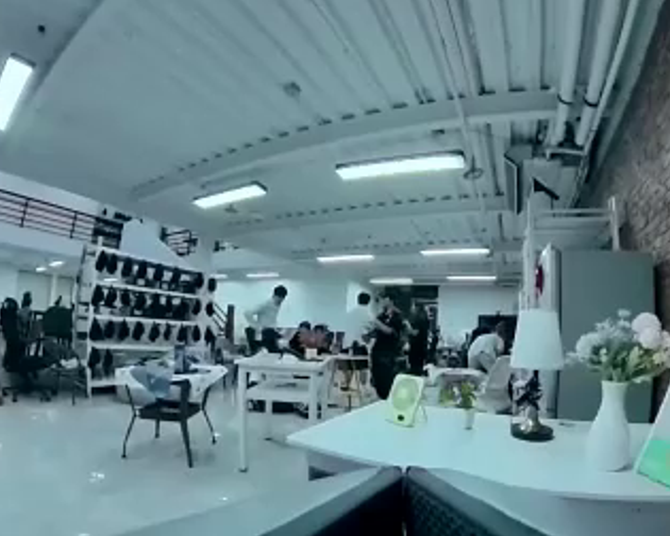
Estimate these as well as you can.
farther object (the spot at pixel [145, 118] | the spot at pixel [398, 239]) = The spot at pixel [398, 239]
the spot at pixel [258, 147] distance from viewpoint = 11 ft
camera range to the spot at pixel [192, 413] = 8 ft
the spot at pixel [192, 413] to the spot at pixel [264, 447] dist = 2 ft
